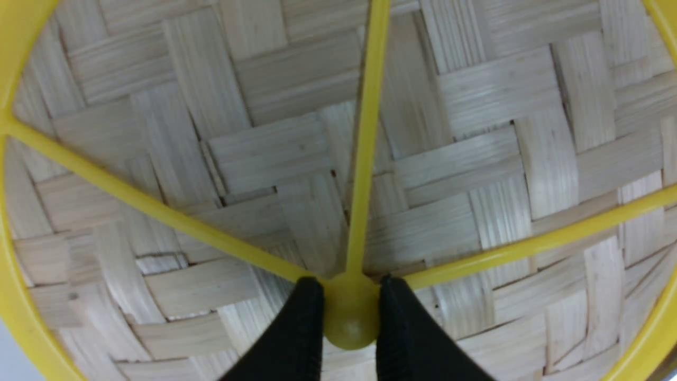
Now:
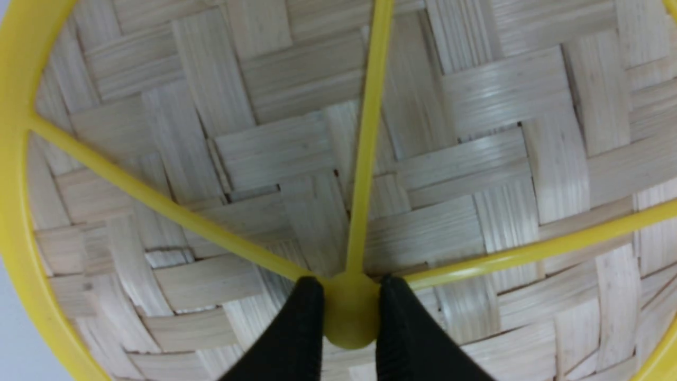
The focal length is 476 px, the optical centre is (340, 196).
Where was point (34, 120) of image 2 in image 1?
moved
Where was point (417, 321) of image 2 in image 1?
on the gripper
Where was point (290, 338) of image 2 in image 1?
on the gripper
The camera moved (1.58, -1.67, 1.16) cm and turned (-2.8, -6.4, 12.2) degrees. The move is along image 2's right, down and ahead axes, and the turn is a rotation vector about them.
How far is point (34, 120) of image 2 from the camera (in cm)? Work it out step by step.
Same point in image 1: it moved, so can't triangulate
Depth by eye ≈ 12.4 cm
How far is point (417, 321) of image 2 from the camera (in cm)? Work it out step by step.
Same point in image 1: it moves with the camera, so can't triangulate
Depth by eye ≈ 9.3 cm
